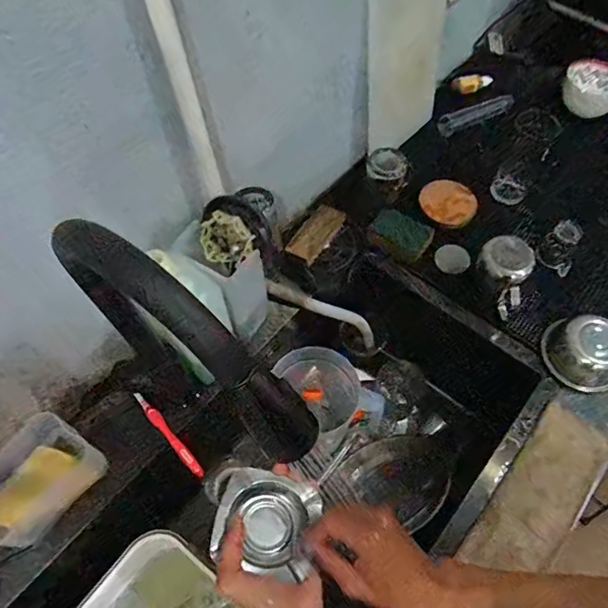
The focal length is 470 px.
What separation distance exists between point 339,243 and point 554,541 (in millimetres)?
525

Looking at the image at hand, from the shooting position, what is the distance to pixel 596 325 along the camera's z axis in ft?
2.13

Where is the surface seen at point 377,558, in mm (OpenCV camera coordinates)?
(71, 244, 426)

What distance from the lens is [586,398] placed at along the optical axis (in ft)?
2.14

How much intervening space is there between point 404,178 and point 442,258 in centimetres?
15.1

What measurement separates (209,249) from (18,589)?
480 millimetres

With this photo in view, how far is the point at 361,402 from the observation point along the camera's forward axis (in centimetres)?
83.7

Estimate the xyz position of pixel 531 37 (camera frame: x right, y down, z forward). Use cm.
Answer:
(49.5, -57.1, 105.5)

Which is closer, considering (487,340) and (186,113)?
(186,113)

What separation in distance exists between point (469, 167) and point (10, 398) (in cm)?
88.5

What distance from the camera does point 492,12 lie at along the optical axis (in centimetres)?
106.0

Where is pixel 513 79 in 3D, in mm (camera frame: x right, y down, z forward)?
(477, -502, 1094)

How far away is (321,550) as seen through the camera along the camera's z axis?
44.7 cm

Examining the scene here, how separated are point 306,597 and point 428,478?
1.343 feet

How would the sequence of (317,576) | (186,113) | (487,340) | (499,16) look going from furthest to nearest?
(499,16), (487,340), (186,113), (317,576)

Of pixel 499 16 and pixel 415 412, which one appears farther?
pixel 499 16

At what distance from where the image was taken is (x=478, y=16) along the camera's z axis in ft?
3.50

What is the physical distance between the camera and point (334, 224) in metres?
0.78

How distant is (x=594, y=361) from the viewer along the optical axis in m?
0.63

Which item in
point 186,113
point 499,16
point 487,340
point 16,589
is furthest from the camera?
point 499,16

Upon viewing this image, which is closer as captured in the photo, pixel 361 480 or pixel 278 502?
pixel 278 502

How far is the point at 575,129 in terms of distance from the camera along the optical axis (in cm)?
103.6

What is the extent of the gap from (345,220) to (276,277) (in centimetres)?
15.5
